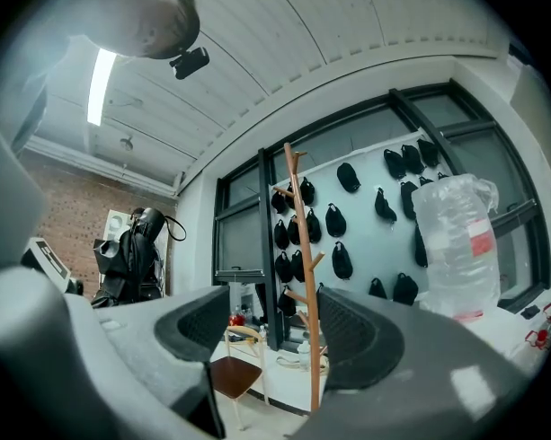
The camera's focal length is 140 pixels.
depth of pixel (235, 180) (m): 2.066
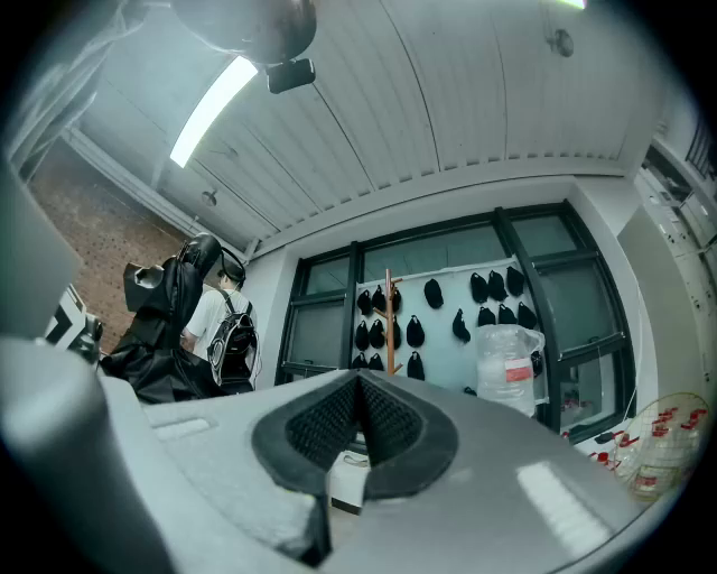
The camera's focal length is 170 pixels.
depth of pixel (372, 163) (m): 1.439
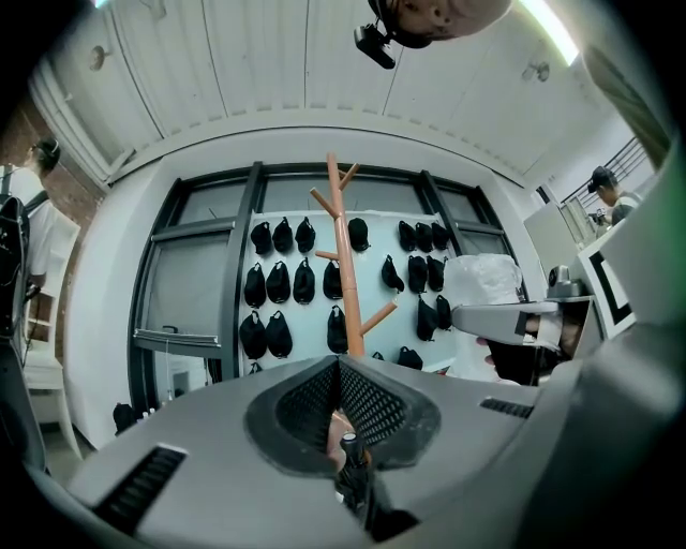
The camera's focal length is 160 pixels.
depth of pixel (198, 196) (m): 1.208
